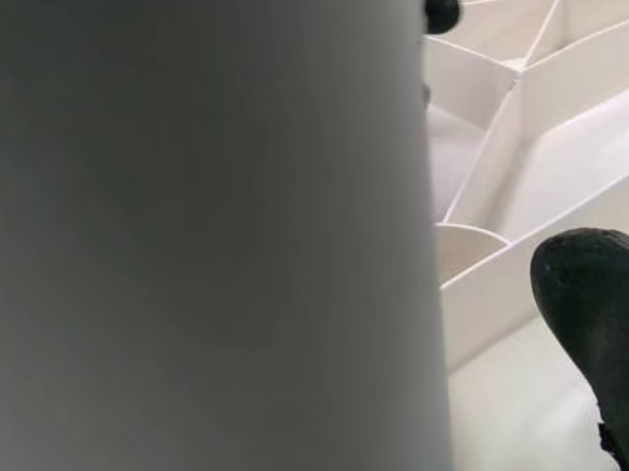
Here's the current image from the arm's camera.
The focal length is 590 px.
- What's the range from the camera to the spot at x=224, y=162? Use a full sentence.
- The camera sees the spot at x=224, y=162 at a depth of 7.6 cm.
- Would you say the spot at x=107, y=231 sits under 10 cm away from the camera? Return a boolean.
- True
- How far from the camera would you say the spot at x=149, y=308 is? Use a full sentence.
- From the viewpoint of this photo, the spot at x=149, y=308 is 7.8 cm away.
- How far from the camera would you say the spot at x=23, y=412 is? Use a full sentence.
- The distance from the camera to the spot at x=23, y=412 comes out to 8.1 cm.
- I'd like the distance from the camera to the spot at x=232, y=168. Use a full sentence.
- By my estimate, the spot at x=232, y=168 is 7.7 cm from the camera.
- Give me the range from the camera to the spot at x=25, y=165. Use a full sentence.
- The spot at x=25, y=165 appears at a camera distance of 6.9 cm.
